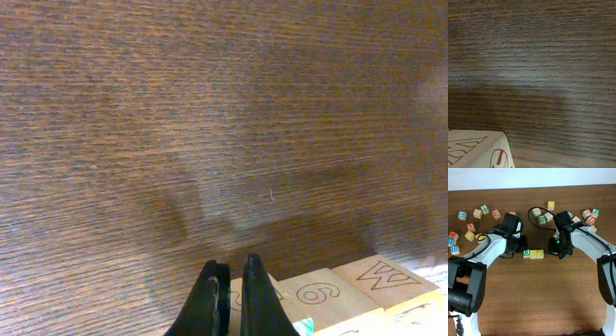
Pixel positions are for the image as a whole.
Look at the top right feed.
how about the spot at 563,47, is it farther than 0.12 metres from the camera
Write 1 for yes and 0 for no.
0
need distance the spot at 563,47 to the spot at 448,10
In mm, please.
about 48 millimetres
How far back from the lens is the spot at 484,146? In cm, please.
about 11.4 centimetres
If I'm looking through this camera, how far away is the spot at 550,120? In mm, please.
about 108 millimetres
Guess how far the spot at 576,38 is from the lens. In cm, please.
about 9.2 centimetres
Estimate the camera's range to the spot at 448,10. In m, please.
about 0.113 metres
